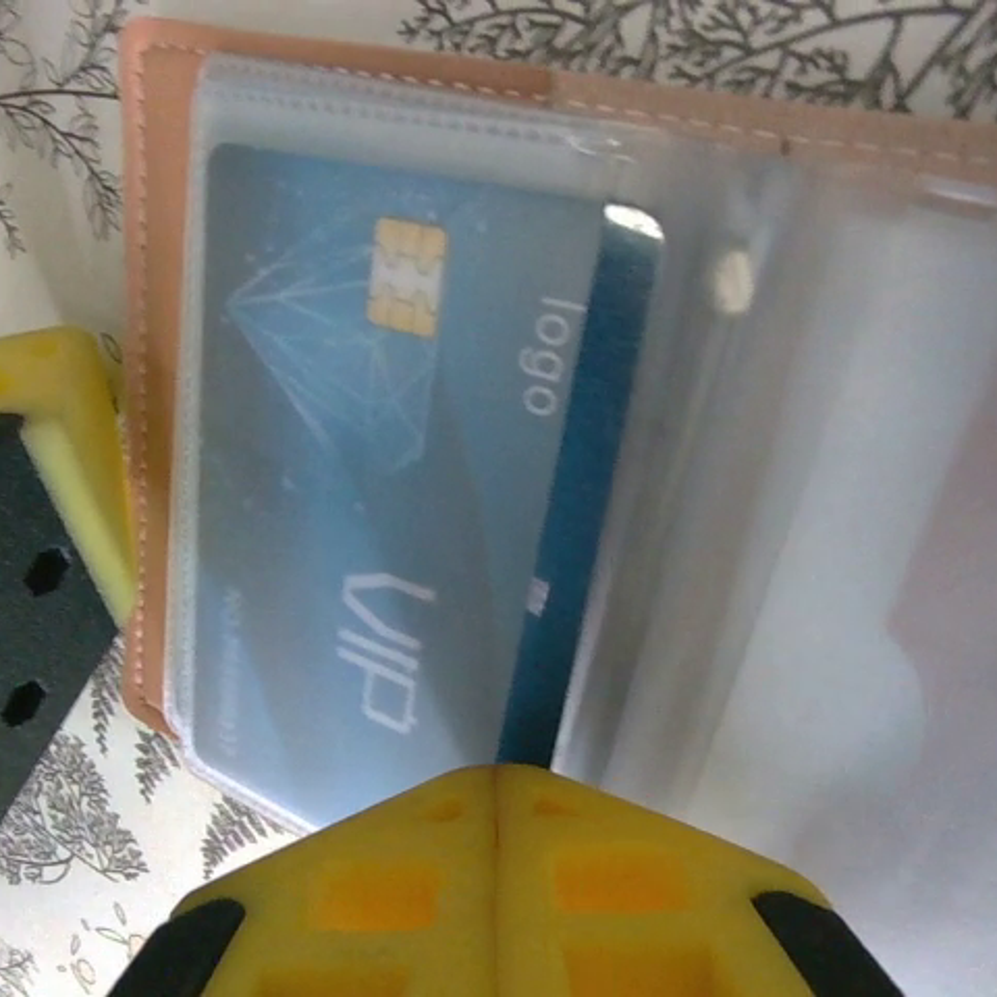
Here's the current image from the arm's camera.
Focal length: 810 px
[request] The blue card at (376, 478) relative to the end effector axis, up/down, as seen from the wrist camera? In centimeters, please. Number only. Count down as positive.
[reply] -3.5
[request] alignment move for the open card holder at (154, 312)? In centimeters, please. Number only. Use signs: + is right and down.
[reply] -4.8, -4.7
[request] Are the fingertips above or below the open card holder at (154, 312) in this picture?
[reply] below
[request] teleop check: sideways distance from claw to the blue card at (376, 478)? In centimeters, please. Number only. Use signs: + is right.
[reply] -1.3
